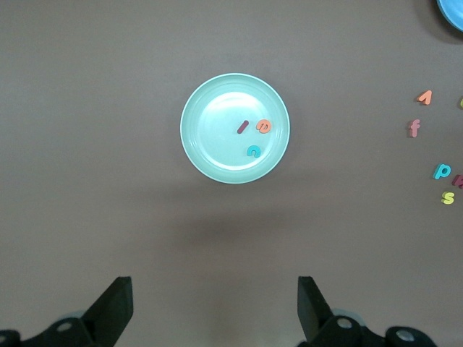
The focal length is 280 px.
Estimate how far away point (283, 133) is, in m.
0.52
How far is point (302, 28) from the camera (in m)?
0.50
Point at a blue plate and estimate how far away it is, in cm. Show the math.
Position in the image: (235, 148)
Opposite edges: (196, 167), (274, 89)
Apparent span = √((274 - 196)² + (167 - 89)²) = 110 px
True span ≈ 19.7 cm
Distance from the camera = focal length · true span / apparent span = 280 · 19.7 / 110 = 50.1 cm
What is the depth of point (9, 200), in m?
0.55
